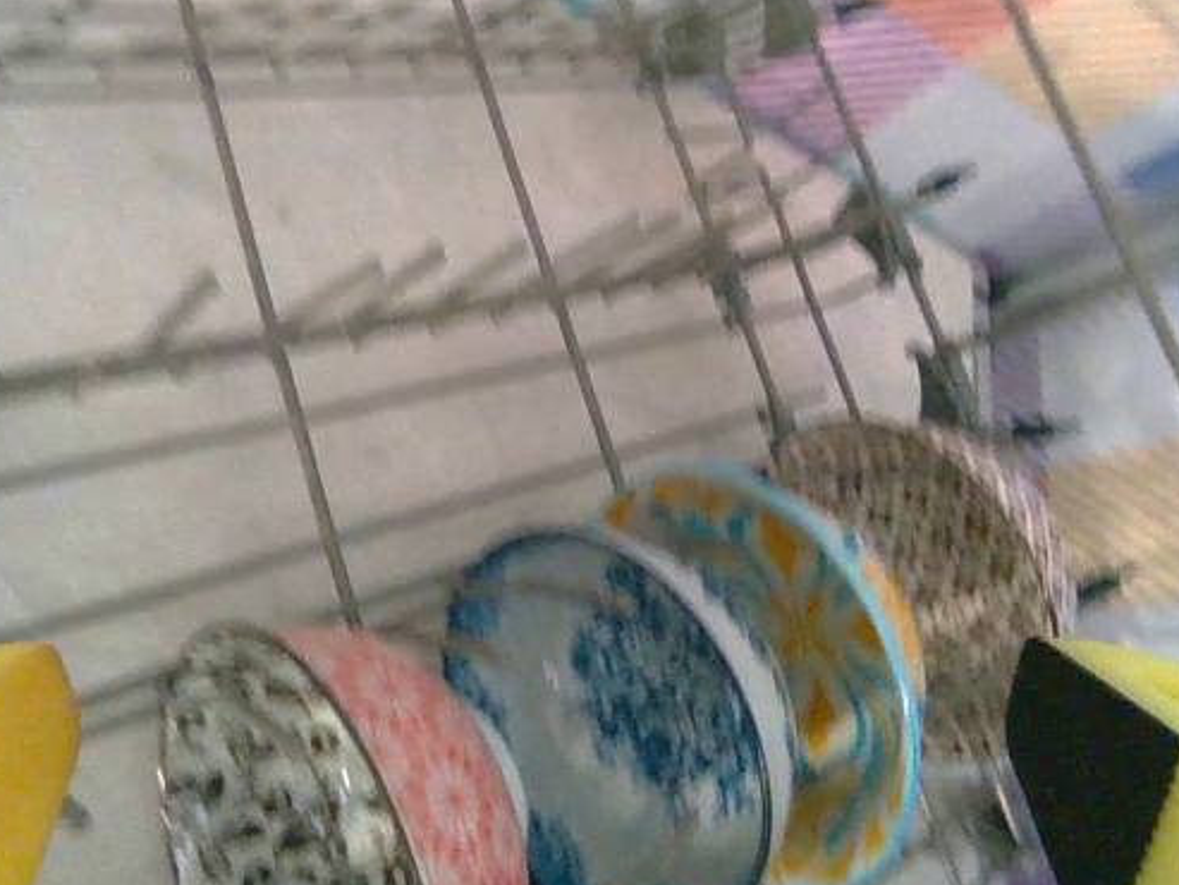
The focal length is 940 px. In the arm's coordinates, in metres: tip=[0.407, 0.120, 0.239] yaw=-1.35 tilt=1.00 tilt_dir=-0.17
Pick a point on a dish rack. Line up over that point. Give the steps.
Dish rack: at (254, 264)
Where the gripper would land: (155, 744)
Offset right in the image ≈ 0.008 m
Offset up in the image ≈ 0.149 m
Image right, in the arm's axes = (cos(yaw), sin(yaw)) = (cos(-1.35), sin(-1.35)) = (0.219, -0.976)
Image up, in the arm's axes = (-sin(yaw), cos(yaw)) = (0.976, 0.219)
Move = offset right × image right + offset up × image up = 0.008 × (0.219, -0.976) + 0.149 × (0.976, 0.219) = (0.147, 0.025) m
Goal = tip + move = (0.407, 0.120) + (0.147, 0.025) = (0.554, 0.145) m
Length of the move = √(0.147² + 0.025²) = 0.149 m
Lined up to begin with (within 0.02 m)? 0.149 ≥ 0.02, so no
